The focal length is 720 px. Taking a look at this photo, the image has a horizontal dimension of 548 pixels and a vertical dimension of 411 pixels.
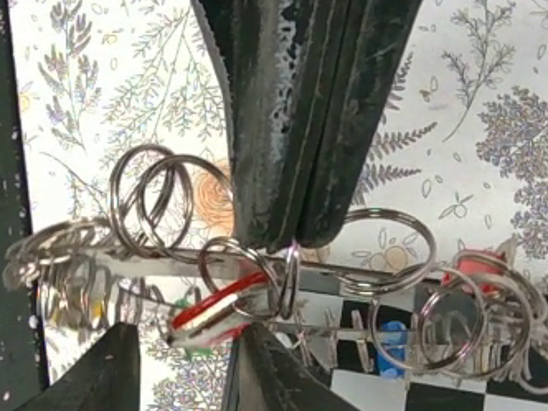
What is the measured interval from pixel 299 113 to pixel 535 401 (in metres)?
0.285

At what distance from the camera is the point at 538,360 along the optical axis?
348 mm

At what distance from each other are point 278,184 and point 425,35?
33.1 centimetres

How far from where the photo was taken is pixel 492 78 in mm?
408

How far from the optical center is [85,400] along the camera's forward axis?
96mm

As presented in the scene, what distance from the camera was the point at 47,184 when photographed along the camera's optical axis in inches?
16.06

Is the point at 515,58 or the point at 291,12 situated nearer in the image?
the point at 291,12

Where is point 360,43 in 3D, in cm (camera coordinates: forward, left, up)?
(10.3, -1.2, 2.2)

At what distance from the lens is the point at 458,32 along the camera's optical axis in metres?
0.417

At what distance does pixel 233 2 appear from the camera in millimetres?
130

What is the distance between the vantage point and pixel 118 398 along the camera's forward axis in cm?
10.7

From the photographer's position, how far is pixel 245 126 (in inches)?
4.64

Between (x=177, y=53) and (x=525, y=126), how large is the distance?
19.8cm

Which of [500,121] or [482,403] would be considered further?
[500,121]

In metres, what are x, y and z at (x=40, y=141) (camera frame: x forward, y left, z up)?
(0.415, 0.140, 0.038)

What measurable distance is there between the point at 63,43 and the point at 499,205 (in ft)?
0.880

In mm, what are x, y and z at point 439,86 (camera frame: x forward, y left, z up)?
(409, -89, 64)

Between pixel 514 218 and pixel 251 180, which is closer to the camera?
pixel 251 180

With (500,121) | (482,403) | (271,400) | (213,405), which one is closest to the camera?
(271,400)

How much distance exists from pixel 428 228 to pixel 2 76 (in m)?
0.266

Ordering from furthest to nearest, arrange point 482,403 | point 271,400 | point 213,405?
point 213,405, point 482,403, point 271,400

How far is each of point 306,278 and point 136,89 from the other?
154 millimetres

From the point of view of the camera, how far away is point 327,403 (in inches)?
3.91
